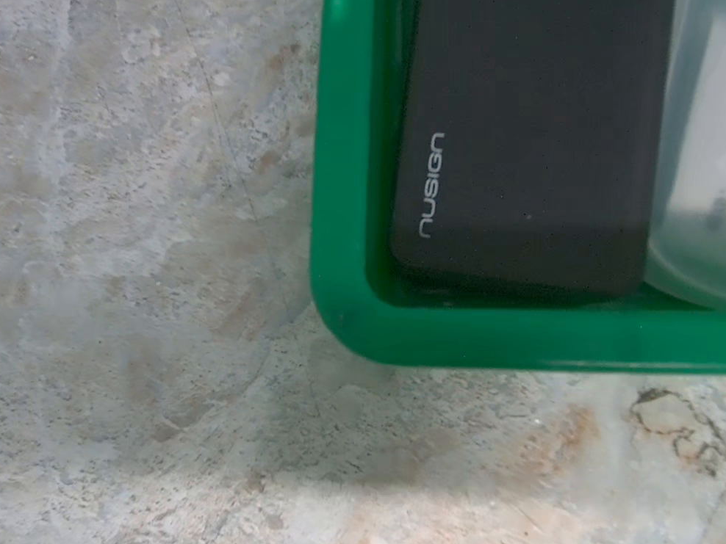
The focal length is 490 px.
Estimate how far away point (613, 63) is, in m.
0.136
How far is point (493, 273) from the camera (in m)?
0.132
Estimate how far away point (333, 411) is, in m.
0.161
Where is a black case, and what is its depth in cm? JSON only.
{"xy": [538, 75], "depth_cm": 13.9}
